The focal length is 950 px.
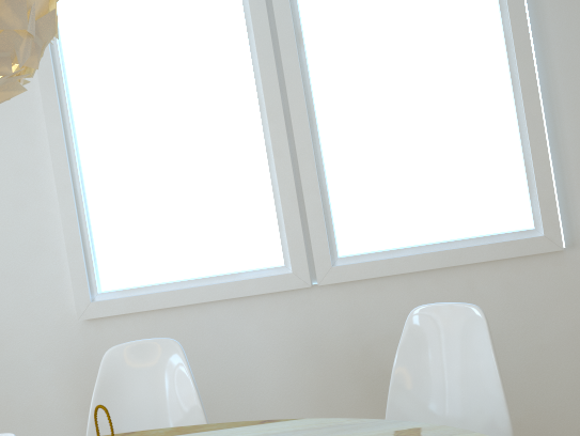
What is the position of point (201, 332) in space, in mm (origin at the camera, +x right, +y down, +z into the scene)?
(-344, 445, 3739)

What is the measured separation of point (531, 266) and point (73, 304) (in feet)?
5.86

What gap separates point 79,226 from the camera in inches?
147

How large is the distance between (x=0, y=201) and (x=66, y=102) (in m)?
0.49

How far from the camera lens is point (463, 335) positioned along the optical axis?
9.20 ft

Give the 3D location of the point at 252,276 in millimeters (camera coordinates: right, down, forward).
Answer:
(-143, 221, 3661)

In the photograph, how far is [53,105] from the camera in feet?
12.1

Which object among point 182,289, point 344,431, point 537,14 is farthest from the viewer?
point 182,289

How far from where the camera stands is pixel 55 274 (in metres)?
3.79

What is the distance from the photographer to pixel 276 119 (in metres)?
3.57

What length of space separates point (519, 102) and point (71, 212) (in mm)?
1768

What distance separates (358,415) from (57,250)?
1343 mm

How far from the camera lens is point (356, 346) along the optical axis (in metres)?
3.67

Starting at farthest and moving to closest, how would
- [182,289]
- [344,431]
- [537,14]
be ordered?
[182,289] > [537,14] > [344,431]

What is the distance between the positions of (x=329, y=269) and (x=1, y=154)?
1379 millimetres

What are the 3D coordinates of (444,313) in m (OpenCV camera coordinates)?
(0.46, 0.28, 2.84)

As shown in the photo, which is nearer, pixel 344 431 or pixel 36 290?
pixel 344 431

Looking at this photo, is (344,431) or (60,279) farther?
(60,279)

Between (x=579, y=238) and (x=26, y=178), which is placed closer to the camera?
(x=579, y=238)

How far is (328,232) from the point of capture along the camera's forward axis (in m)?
3.61

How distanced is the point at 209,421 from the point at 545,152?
1654 mm

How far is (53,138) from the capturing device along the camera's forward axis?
3.69 meters

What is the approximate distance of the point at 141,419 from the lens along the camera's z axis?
3.05 metres
